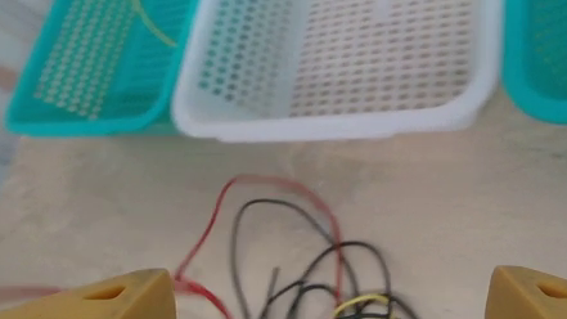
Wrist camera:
the white basket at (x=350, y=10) offset from fingertips along pointing direction	423 mm
the white basket side relative to gripper (left/right)	Right
